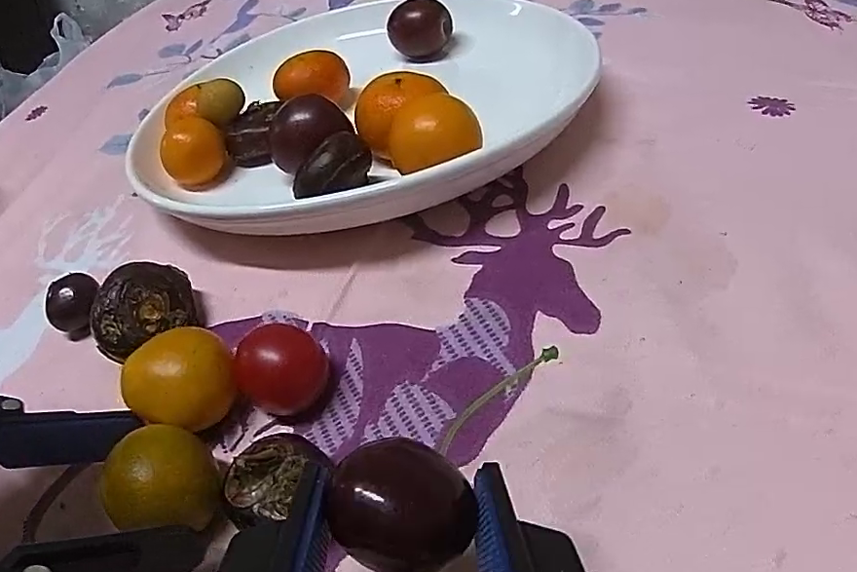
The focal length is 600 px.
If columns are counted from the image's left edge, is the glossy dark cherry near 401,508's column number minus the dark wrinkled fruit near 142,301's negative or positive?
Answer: positive
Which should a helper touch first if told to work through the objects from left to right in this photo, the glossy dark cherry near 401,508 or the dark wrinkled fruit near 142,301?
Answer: the dark wrinkled fruit
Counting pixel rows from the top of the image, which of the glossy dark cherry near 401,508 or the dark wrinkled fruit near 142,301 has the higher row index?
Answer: the glossy dark cherry
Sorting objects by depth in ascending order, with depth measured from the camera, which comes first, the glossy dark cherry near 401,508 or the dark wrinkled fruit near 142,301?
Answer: the glossy dark cherry
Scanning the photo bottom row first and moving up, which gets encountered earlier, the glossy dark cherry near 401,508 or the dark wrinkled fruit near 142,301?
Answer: the glossy dark cherry
